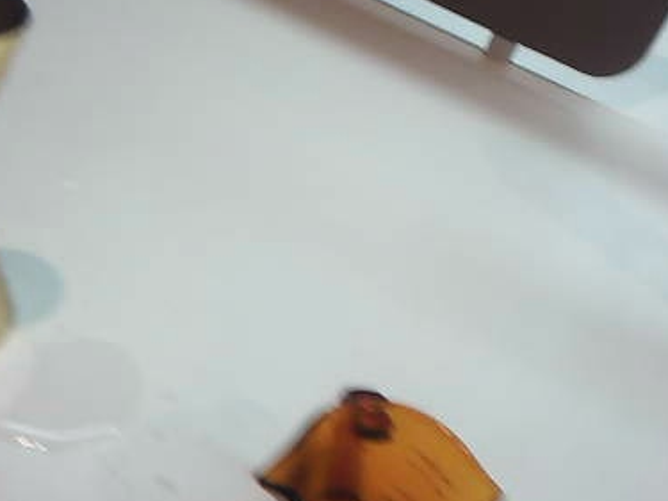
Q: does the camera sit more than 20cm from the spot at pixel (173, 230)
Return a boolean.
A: true
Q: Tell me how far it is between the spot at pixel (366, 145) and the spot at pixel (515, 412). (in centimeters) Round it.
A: ~20cm
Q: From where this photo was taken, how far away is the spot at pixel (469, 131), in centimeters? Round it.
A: ~54cm
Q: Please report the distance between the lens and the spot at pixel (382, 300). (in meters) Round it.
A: ~0.38m
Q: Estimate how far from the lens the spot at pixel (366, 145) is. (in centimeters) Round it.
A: ~48cm
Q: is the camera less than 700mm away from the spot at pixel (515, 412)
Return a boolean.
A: true
